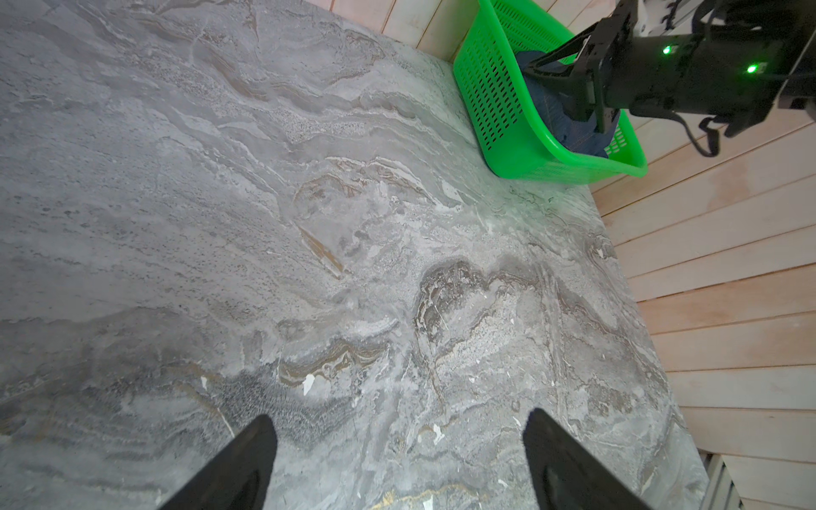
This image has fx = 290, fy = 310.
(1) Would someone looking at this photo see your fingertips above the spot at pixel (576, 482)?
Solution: yes
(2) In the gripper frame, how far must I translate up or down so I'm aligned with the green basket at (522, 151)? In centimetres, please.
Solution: up 4.5 centimetres
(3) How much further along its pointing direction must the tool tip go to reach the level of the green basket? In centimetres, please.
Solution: around 31.1 centimetres
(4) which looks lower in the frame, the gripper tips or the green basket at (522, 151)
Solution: the gripper tips
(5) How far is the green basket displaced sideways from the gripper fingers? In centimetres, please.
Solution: right 15.8 centimetres
